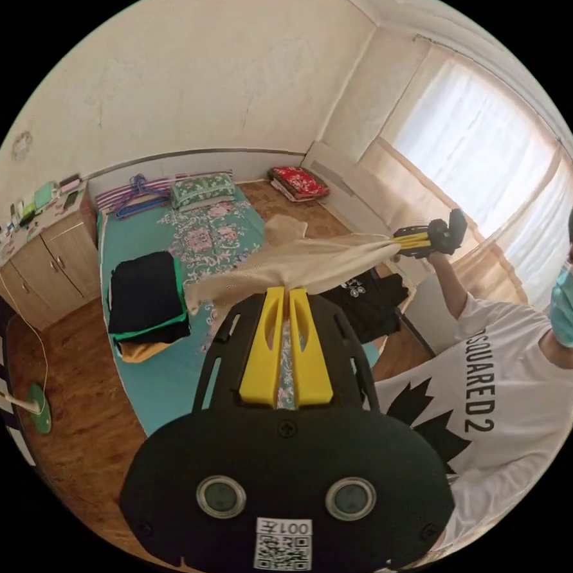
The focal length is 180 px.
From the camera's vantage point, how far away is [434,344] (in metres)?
2.002

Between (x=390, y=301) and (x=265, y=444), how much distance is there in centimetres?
167.5

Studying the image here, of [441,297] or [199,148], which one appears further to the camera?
[441,297]

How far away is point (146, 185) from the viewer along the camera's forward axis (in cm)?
116.5

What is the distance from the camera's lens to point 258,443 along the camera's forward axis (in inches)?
1.65

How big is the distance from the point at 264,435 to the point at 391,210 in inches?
84.88

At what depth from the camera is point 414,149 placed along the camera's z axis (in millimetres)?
1214

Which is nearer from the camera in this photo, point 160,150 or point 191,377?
point 191,377

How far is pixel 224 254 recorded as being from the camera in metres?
1.205

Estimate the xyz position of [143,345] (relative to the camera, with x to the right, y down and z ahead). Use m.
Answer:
(-0.568, 0.227, 0.562)

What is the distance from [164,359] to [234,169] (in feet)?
6.021

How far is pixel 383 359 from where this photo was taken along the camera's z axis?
1.898 metres

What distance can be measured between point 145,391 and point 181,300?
0.518 meters

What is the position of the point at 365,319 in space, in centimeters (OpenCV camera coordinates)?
(56.3, 23.6, 120.3)

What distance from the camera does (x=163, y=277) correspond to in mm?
651

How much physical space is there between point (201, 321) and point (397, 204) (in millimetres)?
2057

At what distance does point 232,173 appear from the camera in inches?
64.99

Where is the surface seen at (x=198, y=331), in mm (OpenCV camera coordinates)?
(-467, 236, 878)

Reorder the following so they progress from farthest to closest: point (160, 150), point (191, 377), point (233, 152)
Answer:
point (233, 152)
point (160, 150)
point (191, 377)

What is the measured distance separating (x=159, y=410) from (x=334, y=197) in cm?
249.4

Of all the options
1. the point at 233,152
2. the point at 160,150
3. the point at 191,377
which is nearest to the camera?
the point at 191,377

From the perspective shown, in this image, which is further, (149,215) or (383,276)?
(383,276)

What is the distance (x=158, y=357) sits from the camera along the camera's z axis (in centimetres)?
73.1
